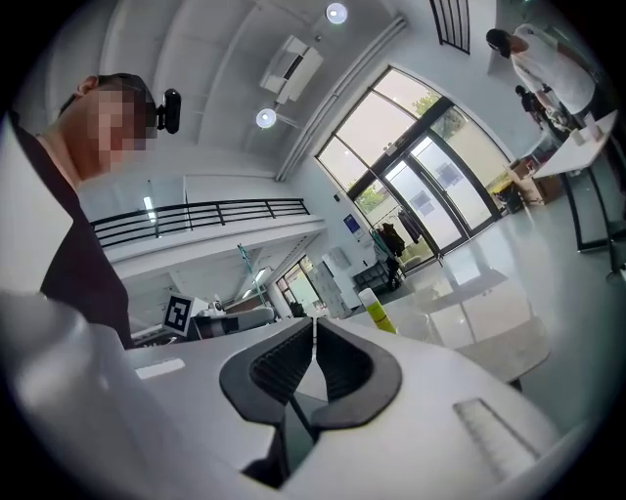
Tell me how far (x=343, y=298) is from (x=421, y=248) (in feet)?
7.628

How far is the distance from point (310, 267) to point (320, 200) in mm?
2459

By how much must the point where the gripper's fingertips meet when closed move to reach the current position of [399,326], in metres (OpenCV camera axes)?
(0.374, 0.299, 0.441)

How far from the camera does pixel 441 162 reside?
2305 mm

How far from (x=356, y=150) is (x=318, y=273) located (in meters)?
3.699

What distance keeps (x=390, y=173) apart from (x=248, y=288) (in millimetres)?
6030

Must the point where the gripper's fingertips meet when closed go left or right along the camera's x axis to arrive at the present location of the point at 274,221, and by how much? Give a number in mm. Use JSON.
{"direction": "left", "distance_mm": 941}

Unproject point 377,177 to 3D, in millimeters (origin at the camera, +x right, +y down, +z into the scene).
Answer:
(1517, -1702, 3292)

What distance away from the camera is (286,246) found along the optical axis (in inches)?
181.24

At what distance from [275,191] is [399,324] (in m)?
4.569

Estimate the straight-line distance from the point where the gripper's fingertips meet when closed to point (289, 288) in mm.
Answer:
6629

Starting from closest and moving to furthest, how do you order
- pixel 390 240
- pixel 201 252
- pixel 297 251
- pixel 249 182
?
pixel 201 252 → pixel 390 240 → pixel 249 182 → pixel 297 251

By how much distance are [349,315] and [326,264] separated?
1.542 meters

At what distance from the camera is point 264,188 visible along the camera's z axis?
413.9 centimetres

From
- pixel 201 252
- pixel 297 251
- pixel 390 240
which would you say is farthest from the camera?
pixel 297 251

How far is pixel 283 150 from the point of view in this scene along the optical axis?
4.560 meters

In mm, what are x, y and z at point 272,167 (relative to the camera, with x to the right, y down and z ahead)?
(-1492, -2739, 4668)

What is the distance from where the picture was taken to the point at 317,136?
3759mm

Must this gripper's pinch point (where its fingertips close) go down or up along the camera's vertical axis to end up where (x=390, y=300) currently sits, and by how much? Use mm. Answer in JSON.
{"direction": "down", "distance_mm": 1006}

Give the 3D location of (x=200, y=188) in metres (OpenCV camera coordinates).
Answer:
(-2.823, -1.405, 2.943)

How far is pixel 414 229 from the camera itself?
2.687 metres

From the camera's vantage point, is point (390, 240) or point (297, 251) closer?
point (390, 240)

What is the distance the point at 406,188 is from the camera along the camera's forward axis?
2990 mm

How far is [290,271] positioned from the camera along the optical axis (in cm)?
622.8

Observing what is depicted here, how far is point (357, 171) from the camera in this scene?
12.005ft

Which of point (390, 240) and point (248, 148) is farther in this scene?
point (248, 148)
